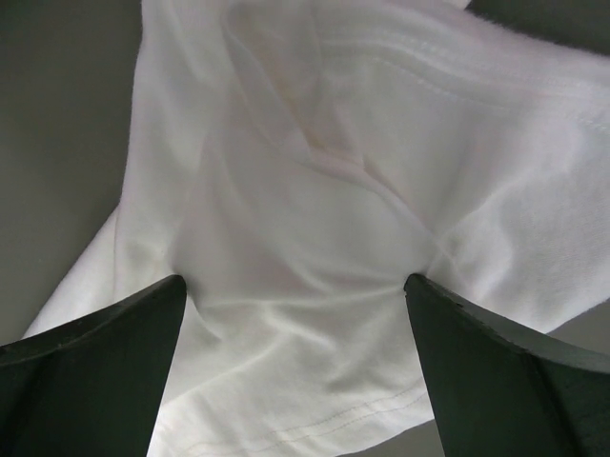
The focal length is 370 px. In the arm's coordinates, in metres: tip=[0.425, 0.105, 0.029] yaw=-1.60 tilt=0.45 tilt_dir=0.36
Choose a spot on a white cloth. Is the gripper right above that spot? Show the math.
White cloth: pixel (329, 149)
Going straight down, the gripper lands at: (295, 282)
Error right in the image: about 0.010 m
Error up in the image: about 0.052 m
Image right, in the arm's axes = (cos(yaw), sin(yaw)) = (cos(-1.60), sin(-1.60)) = (-0.029, -1.000)
Image up, in the arm's axes = (-sin(yaw), cos(yaw)) = (1.000, -0.029)
Move = error right * image right + error up * image up = 0.010 * (-0.029, -1.000) + 0.052 * (1.000, -0.029) = (0.052, -0.012) m
Goal = tip + move = (0.425, 0.105) + (0.052, -0.012) = (0.477, 0.093) m
Length of the move = sqrt(0.052^2 + (-0.012)^2) = 0.053 m
Lined up (within 0.02 m)? 0.053 >= 0.02, so no
